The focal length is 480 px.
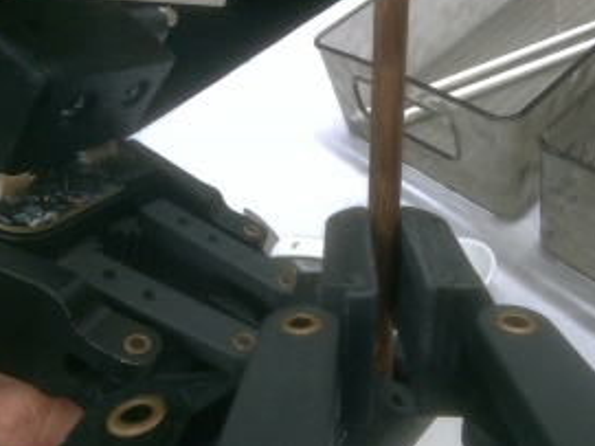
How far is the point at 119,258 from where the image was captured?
12.7 centimetres

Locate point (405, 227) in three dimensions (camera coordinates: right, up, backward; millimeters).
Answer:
(21, -1, -92)

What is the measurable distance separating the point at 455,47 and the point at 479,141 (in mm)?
179

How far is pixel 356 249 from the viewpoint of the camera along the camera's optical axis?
8.4 cm

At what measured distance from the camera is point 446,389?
81mm

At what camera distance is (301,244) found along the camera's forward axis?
291 millimetres

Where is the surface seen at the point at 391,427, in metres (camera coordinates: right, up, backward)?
(0.022, -0.048, -0.110)

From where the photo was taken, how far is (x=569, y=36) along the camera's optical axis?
32.9 centimetres

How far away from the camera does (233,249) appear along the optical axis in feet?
0.445

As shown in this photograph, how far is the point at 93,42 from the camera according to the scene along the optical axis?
0.353 feet

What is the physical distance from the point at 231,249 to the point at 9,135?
0.059 meters

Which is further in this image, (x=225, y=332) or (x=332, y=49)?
(x=332, y=49)

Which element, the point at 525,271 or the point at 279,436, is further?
the point at 525,271

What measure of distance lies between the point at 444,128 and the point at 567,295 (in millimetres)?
111

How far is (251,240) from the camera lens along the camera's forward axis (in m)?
0.144

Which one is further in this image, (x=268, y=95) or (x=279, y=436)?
(x=268, y=95)

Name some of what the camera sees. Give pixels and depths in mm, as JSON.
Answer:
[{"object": "chopstick", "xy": [387, 82], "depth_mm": 94}]

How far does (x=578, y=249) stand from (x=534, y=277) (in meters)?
0.028
